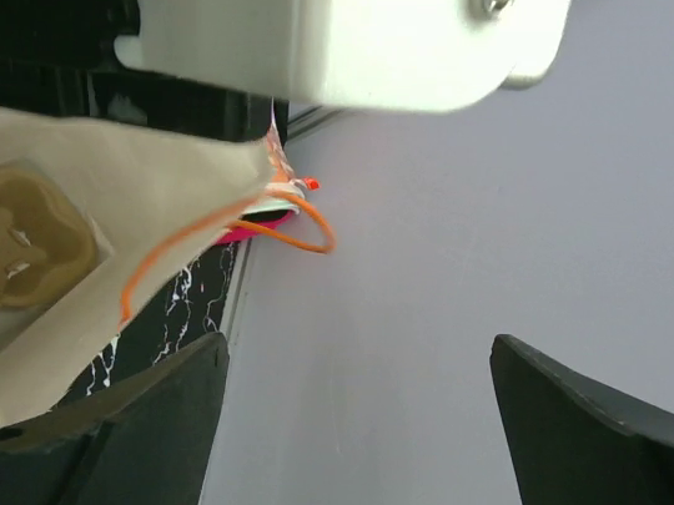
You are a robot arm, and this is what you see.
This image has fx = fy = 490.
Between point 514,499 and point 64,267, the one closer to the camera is point 514,499.
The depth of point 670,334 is 0.35 m.
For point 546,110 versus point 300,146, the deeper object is point 300,146.
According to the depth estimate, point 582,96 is 0.50 m from the camera.
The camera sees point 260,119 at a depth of 0.11 m.
